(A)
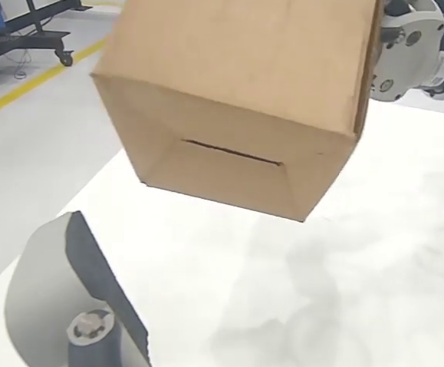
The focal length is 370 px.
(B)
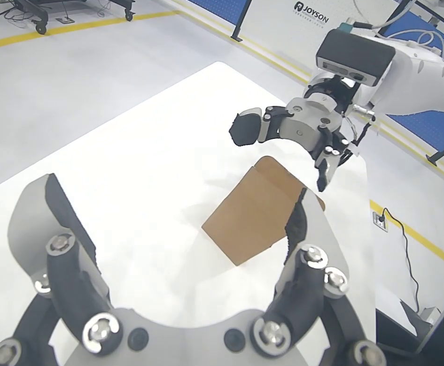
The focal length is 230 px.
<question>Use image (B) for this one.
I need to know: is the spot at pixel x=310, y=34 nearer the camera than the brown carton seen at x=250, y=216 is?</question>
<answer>no</answer>
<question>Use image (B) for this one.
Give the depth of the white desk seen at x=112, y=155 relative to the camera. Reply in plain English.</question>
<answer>Roughly 358 millimetres.</answer>
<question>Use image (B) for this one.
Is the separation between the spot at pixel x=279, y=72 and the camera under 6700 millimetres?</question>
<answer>yes</answer>
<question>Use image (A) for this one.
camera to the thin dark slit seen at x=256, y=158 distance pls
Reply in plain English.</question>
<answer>About 137 millimetres.</answer>
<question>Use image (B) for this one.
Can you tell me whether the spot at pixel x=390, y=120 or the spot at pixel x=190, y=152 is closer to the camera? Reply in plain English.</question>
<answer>It looks like the spot at pixel x=190, y=152 is nearer.</answer>
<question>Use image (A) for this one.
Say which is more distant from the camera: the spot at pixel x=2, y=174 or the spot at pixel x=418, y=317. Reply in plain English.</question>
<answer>The spot at pixel x=2, y=174 is further.</answer>
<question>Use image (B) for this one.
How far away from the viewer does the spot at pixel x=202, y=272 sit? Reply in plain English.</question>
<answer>Its depth is about 313 millimetres.</answer>
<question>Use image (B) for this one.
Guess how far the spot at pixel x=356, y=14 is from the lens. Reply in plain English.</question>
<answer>Depth: 2427 millimetres.</answer>
